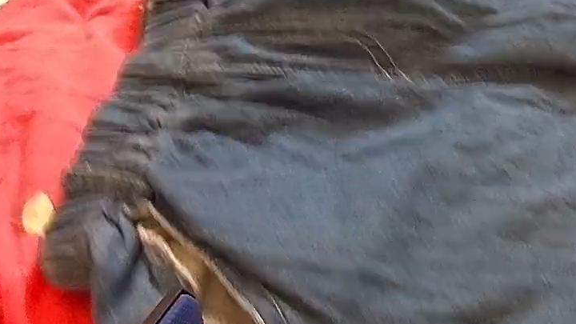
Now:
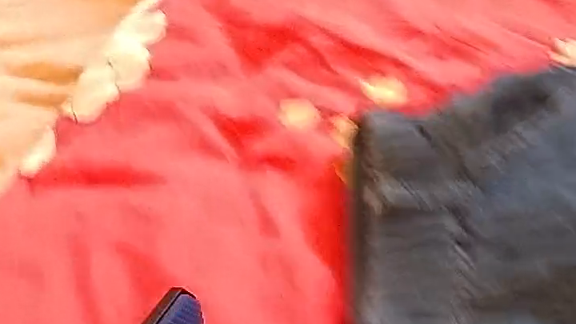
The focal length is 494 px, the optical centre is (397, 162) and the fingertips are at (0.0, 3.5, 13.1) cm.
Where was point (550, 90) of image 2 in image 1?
out of view
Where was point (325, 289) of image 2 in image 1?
[119, 63]
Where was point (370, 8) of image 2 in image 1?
out of view
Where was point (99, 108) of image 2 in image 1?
out of view
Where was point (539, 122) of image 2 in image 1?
out of view
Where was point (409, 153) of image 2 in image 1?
out of view
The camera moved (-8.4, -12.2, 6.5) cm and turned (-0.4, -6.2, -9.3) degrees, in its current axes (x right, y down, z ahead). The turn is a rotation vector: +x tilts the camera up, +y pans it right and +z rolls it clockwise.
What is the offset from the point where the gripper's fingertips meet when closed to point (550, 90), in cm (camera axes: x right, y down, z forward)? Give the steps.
In image 1: out of view, so can't triangulate
Depth by eye ≈ 23.3 cm
Right of the camera ≈ 7.5 cm
Down from the camera ≈ -3.6 cm
Offset = (right, down, depth) - fingertips = (7.5, -3.6, 23.3) - (0.0, 3.5, 13.1) = (7.5, -7.1, 10.2) cm
Between the fingers? no
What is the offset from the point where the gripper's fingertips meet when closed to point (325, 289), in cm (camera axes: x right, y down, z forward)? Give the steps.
In image 1: (119, 63)
Lens distortion: too large to triangulate
Depth by eye ≈ 17.6 cm
Right of the camera ≈ -2.7 cm
Down from the camera ≈ 4.7 cm
Offset = (right, down, depth) - fingertips = (-2.7, 4.7, 17.6) - (0.0, 3.5, 13.1) = (-2.7, 1.2, 4.5) cm
Between the fingers? no
